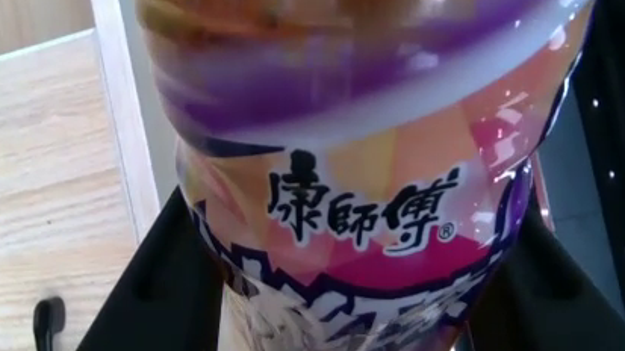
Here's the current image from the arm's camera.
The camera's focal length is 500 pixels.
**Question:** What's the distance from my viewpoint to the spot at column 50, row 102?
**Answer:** Its depth is about 302 mm.

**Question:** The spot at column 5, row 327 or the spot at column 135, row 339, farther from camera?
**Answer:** The spot at column 5, row 327, it's more distant.

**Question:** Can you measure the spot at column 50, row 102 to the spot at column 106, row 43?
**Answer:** Straight line: 50 mm.

